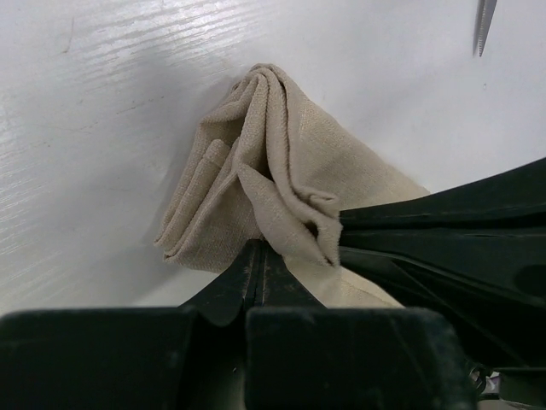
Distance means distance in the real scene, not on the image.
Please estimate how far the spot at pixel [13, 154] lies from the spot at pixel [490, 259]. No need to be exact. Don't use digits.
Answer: Fifteen centimetres
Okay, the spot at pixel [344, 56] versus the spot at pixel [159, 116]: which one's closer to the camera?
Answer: The spot at pixel [159, 116]
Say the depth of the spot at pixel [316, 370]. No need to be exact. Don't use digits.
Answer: Three centimetres
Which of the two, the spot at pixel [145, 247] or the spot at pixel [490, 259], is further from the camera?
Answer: The spot at pixel [145, 247]
